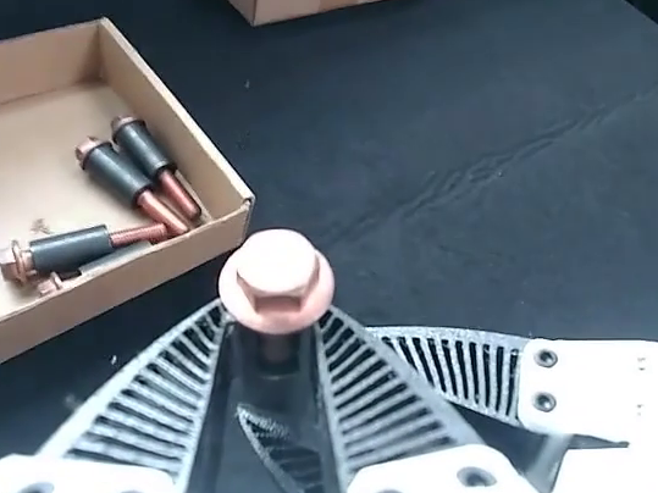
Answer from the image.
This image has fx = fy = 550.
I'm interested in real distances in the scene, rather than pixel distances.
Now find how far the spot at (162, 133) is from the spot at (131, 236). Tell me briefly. roughly 2.7 in
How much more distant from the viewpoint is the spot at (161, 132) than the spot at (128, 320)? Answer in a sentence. That's about 2.1 in.
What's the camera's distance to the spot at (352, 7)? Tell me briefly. Roughly 17.2 in.
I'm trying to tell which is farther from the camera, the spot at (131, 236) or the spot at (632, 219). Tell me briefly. The spot at (632, 219), I'd say.
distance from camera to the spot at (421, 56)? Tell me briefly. Somewhere near 16.8 in.
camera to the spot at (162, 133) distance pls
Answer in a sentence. That's 12.1 in.
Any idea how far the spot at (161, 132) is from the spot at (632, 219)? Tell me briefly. Somewhere around 12.8 in.
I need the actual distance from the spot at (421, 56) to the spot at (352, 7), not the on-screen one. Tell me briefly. Just about 2.7 in.
